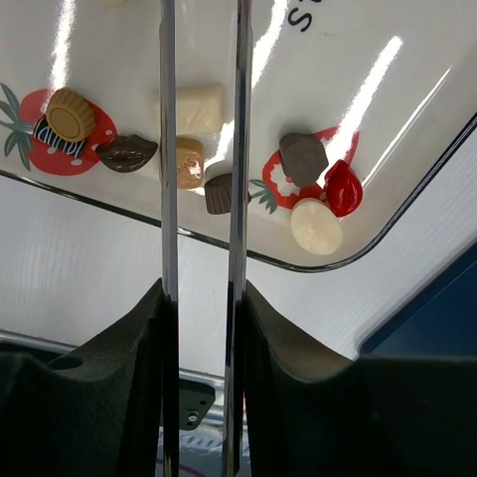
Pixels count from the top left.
tool tip to the tray located at column 388, row 79: 14.2 centimeters
tool tip to the chocolate located at column 304, row 159: 9.5 centimeters
